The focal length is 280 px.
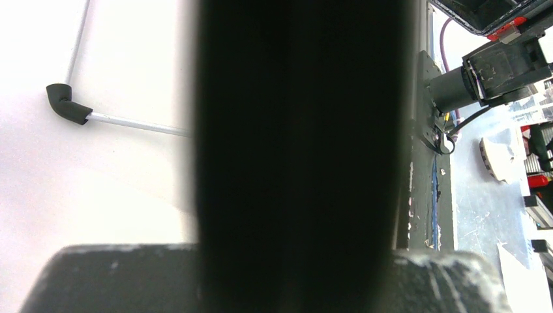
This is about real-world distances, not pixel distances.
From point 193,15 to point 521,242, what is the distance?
73.2 centimetres

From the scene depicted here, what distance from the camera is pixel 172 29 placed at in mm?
217

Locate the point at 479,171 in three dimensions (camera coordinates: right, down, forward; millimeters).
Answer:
(384, 27, 540)

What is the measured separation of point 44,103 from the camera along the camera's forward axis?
0.157m

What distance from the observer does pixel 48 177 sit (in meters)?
0.149

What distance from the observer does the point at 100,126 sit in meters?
0.171

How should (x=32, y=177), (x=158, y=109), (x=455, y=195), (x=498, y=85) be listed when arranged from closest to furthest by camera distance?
(x=32, y=177), (x=158, y=109), (x=498, y=85), (x=455, y=195)

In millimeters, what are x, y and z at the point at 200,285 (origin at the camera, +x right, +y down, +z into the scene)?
(-9, 14, 32)

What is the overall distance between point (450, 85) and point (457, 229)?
22.0 centimetres

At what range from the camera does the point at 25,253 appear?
0.136 m

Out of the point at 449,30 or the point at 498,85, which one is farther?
the point at 449,30

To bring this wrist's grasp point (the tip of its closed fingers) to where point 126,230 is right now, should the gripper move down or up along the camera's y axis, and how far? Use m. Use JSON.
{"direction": "down", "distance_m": 0.024}

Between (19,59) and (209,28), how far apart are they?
0.404 ft

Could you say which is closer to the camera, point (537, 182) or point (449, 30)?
point (449, 30)

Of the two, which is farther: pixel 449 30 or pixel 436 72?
pixel 449 30

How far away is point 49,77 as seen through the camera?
0.528 ft

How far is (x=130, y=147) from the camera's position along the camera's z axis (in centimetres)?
17.8

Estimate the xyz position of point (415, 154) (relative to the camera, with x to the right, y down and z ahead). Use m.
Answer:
(0.189, -0.004, 0.394)

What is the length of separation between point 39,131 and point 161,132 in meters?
0.064

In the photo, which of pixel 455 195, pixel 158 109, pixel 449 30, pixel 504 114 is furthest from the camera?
pixel 504 114

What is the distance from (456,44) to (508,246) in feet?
1.460

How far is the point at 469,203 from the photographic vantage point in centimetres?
47.2

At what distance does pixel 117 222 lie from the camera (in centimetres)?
16.3

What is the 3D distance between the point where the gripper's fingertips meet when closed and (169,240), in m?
0.081

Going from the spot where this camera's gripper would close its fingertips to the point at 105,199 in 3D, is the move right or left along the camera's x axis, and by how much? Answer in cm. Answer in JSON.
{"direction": "left", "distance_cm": 10.0}

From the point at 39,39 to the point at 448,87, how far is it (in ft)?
1.586

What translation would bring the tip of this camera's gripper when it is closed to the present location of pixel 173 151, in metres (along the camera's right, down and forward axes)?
(-0.072, -0.023, 0.044)
